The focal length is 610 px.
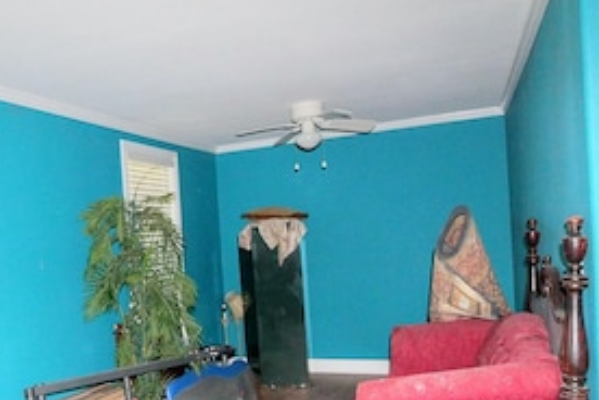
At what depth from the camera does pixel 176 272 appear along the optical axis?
12.8 ft

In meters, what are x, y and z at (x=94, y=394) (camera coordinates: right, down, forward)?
(-1.26, 1.20, 3.48)

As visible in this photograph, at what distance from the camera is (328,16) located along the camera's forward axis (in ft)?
9.47

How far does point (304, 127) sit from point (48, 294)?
84.6 inches

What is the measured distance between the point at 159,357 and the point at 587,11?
2.80m

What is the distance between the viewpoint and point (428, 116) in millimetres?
5965

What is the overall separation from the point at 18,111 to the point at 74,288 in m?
1.16

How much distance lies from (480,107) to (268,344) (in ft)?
8.86

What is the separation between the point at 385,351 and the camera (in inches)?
239

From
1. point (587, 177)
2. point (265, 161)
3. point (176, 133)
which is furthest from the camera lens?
point (265, 161)

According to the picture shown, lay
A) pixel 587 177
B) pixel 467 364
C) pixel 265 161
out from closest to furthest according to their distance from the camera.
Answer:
pixel 587 177, pixel 467 364, pixel 265 161

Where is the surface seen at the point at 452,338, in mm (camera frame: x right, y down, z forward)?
(837, 818, 3767)

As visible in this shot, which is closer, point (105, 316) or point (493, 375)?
point (493, 375)

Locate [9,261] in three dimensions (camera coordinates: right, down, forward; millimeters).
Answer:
(-1626, 336, 3147)

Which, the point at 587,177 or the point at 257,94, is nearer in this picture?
the point at 587,177

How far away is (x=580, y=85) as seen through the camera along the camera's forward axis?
2242 mm

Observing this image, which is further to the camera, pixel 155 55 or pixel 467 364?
pixel 467 364

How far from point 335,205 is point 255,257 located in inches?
39.7

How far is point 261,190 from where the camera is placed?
6.40 m

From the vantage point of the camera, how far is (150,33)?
9.05ft

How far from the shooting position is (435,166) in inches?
240

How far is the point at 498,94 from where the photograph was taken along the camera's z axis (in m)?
5.32

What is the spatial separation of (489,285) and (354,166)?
2.43 meters
